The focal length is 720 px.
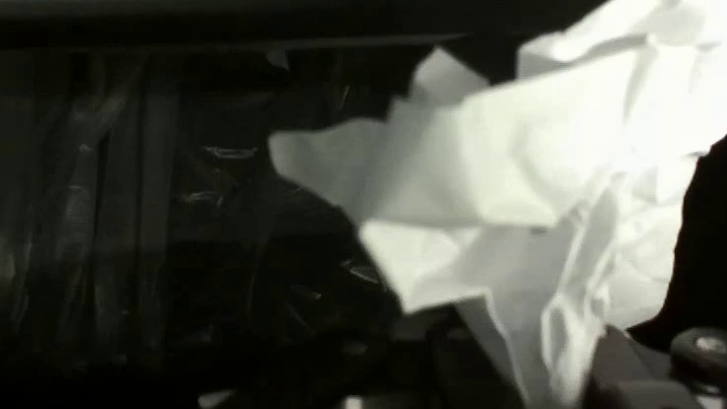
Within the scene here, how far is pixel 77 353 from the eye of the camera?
49.9 centimetres

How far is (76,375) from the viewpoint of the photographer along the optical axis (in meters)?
0.497

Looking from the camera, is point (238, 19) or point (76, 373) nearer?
point (238, 19)

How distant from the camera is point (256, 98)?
1.928 ft

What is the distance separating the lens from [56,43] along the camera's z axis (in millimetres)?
181

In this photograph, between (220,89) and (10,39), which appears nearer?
(10,39)

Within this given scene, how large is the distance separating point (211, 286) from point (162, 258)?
0.042 metres

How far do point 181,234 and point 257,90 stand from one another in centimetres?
13.6

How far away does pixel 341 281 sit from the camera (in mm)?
547

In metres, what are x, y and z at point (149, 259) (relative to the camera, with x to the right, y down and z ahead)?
(-0.157, 0.041, 0.528)

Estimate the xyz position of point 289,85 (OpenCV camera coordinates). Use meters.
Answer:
(-0.061, -0.099, 0.596)

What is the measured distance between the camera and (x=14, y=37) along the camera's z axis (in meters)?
0.177

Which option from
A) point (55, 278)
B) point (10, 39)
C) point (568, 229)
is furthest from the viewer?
point (55, 278)

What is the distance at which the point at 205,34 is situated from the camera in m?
0.185

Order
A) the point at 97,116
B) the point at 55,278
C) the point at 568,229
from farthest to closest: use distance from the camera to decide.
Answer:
1. the point at 97,116
2. the point at 55,278
3. the point at 568,229

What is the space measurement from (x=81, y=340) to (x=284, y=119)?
227 millimetres

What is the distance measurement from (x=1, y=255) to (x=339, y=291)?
0.232 metres

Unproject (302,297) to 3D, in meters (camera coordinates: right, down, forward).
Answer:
(-0.046, 0.069, 0.538)

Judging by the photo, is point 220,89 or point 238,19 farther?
point 220,89

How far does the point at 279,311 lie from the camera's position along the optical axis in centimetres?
53.2

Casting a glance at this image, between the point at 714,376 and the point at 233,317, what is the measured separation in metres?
0.438

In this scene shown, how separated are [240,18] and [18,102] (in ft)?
1.165

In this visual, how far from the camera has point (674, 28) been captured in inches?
5.00
